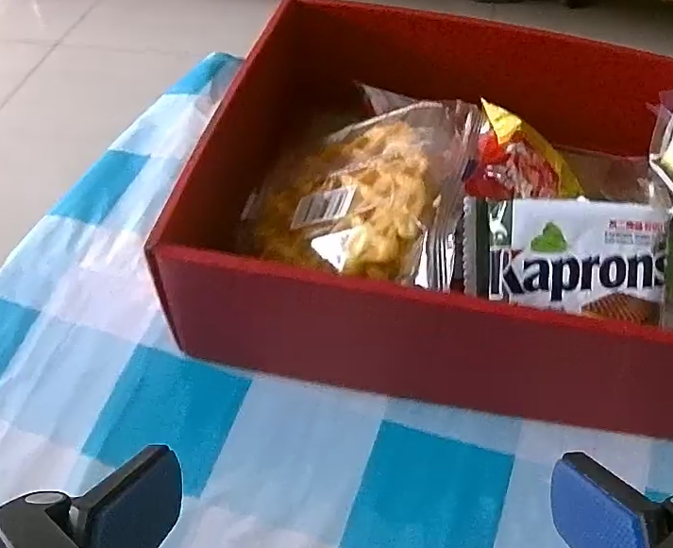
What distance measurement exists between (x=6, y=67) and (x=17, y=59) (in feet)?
0.068

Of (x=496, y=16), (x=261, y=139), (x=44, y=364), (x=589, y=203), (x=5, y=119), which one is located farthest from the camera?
(x=496, y=16)

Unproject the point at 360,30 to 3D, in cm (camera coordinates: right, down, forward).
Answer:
(1.1, -12.6, 35.1)

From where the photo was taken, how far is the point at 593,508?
11.5 centimetres

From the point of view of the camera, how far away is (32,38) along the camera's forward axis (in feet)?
3.073

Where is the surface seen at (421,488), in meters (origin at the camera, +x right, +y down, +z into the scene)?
(0.031, 0.079, 0.253)

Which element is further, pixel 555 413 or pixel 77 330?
pixel 77 330

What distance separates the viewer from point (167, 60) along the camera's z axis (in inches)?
34.42

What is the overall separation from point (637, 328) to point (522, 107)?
17.9cm

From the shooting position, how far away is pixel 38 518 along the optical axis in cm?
9.3

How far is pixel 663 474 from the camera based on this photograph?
0.251m

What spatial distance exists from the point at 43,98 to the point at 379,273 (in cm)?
74.7

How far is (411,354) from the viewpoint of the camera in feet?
0.814

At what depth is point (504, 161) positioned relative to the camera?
10.55 inches

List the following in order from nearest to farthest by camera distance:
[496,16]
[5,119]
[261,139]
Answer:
[261,139] < [5,119] < [496,16]

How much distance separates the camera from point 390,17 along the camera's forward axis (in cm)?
34.3

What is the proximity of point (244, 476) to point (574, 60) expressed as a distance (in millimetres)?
253

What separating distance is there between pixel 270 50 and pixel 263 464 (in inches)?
7.41

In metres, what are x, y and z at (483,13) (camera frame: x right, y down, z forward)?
(0.200, -0.362, 0.919)

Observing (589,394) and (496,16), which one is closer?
(589,394)

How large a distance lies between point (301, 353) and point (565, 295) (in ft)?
0.326

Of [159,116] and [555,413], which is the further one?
[159,116]

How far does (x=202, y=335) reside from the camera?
271 mm
